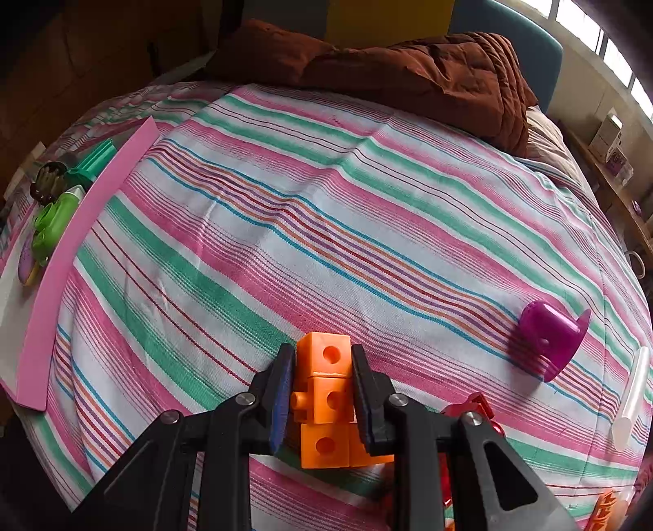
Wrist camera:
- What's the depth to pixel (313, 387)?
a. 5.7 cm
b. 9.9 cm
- b
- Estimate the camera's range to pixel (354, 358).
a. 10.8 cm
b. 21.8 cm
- a
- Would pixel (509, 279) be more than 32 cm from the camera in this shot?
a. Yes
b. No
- b
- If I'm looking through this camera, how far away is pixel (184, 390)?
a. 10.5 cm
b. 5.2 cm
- a
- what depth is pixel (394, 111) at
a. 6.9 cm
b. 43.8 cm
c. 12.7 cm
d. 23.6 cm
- d
